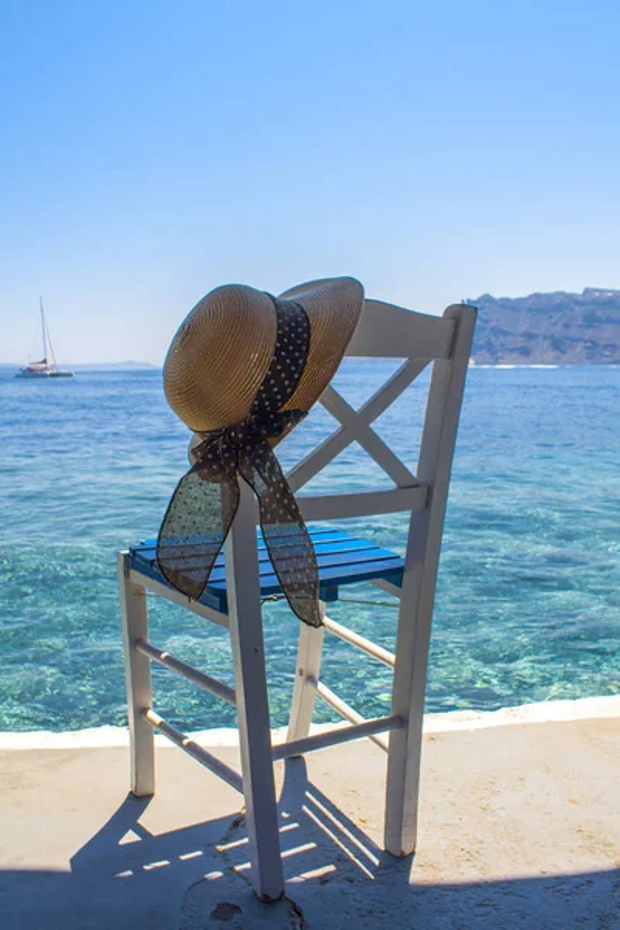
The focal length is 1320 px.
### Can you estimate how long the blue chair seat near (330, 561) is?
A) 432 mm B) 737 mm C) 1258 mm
A

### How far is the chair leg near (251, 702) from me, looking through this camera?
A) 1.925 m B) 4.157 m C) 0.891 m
A

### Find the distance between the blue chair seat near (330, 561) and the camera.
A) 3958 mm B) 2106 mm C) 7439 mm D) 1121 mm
B

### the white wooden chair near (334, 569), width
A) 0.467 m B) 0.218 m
A

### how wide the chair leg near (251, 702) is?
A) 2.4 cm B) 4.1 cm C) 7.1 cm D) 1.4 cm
B

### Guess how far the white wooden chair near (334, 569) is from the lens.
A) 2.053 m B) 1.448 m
A

